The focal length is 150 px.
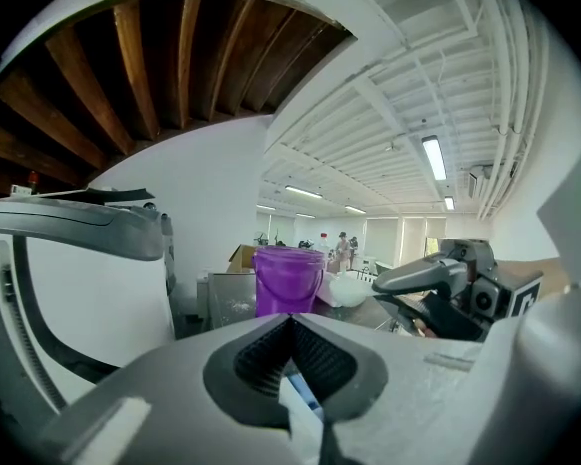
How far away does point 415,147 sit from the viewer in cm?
154.2

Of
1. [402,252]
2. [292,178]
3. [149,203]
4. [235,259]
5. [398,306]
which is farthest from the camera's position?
[402,252]

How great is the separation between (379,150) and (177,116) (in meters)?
2.685

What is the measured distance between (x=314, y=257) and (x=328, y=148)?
103.20 inches

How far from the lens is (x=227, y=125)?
134.3cm

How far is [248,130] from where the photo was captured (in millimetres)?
1502

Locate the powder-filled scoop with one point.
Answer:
(345, 291)

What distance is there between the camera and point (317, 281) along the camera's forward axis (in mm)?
308

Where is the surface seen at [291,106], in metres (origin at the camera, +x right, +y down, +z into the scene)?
(0.016, -1.279, 1.283)

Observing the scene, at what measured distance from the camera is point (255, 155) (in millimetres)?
1615

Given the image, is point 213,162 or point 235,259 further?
point 213,162

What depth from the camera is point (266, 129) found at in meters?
1.640

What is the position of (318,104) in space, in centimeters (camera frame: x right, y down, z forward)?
(27.6, -125.1, 121.6)

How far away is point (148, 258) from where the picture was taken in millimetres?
243

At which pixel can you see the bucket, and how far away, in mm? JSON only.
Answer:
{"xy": [288, 280], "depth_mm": 277}

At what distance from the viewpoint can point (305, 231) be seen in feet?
18.926

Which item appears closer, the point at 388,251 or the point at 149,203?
the point at 149,203

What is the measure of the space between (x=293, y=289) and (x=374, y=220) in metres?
5.855

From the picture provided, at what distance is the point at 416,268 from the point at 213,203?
5.255 ft
